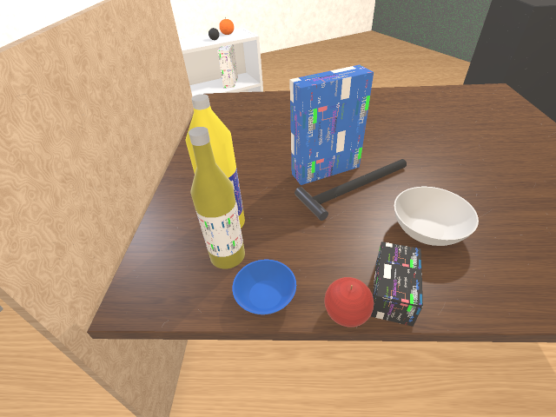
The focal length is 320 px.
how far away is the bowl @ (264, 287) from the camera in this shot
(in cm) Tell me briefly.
The bowl @ (264, 287) sits 63.2 centimeters from the camera.

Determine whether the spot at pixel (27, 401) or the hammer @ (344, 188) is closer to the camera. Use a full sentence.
Between the spot at pixel (27, 401) and the hammer @ (344, 188), the one more in the foreground is the hammer @ (344, 188).

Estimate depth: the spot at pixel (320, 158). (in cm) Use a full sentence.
The camera is separated from the spot at pixel (320, 158) by 83.7 centimeters.

